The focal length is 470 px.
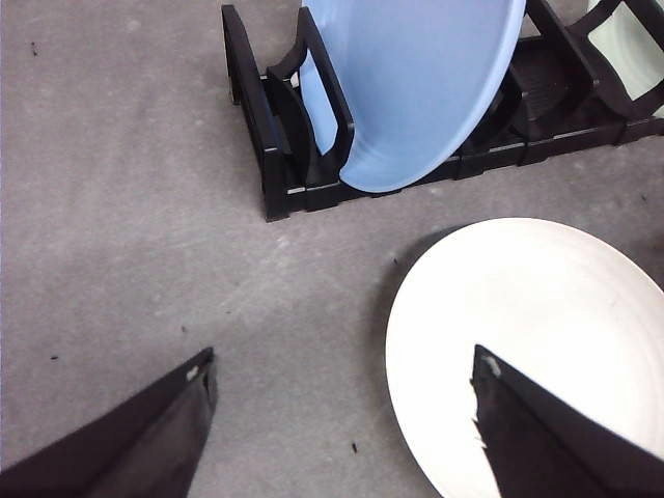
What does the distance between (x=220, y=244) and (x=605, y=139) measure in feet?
1.058

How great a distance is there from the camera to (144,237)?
31.7 cm

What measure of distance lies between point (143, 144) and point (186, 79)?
70mm

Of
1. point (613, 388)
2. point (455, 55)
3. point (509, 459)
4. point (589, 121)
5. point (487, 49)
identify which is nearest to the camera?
point (509, 459)

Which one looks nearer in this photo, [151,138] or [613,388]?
[613,388]

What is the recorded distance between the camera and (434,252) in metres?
0.311

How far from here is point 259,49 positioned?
0.405 m

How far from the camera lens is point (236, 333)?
0.298 metres

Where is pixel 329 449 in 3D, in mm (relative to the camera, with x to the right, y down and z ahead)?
(-9, 118, 276)

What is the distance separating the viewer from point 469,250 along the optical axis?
0.323 meters

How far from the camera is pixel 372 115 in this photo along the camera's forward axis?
1.096 ft

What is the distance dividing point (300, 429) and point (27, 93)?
1.040ft

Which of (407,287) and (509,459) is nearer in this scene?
(509,459)

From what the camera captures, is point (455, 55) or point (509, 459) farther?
point (455, 55)

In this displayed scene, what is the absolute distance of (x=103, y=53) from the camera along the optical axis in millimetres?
380

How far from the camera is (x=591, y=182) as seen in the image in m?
0.386

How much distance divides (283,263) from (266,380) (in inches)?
3.10

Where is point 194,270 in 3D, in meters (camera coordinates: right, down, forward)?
(-0.100, 0.015, 0.312)

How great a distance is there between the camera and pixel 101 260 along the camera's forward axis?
306 millimetres

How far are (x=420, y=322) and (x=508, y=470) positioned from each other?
7.85 inches

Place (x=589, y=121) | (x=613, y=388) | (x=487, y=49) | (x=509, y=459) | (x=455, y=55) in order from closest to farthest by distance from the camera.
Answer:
(x=509, y=459) < (x=487, y=49) < (x=455, y=55) < (x=613, y=388) < (x=589, y=121)

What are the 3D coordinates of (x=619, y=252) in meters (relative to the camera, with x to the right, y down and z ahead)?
(0.209, 0.003, 0.361)

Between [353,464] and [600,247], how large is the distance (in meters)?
0.221
